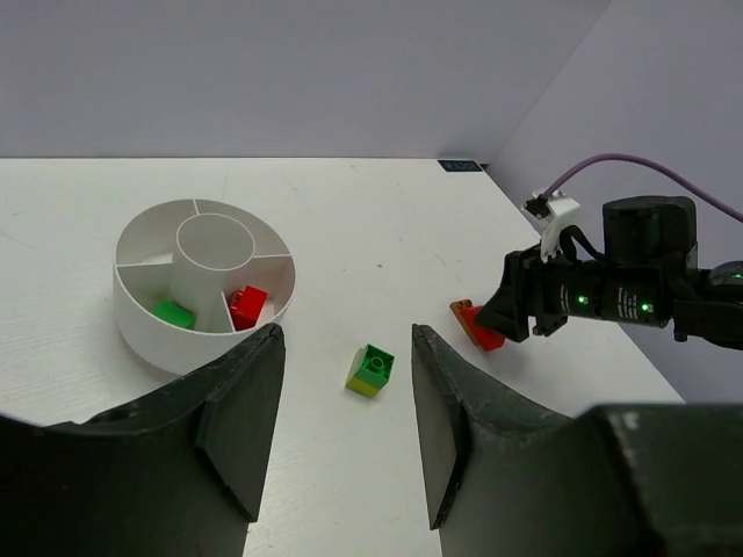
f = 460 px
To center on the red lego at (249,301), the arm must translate left.
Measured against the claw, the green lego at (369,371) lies right.
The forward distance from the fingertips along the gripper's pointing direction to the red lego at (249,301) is 5.7 inches.
